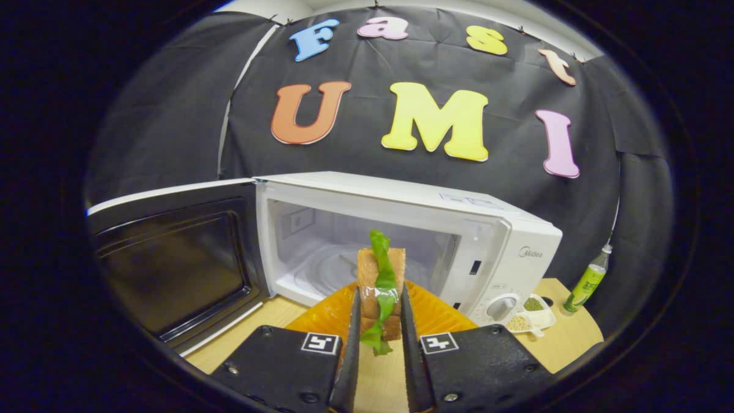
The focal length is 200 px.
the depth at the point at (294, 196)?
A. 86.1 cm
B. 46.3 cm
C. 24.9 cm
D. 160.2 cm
C

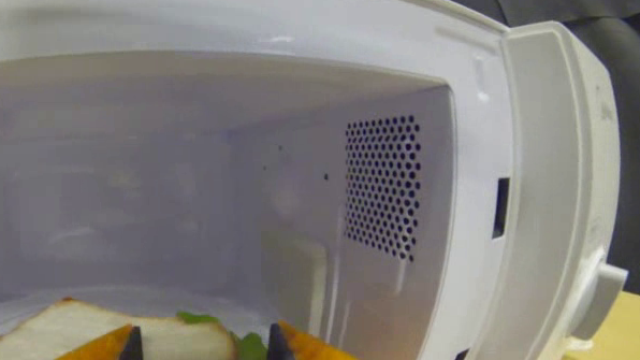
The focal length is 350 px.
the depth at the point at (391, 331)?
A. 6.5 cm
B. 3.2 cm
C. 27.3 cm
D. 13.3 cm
D

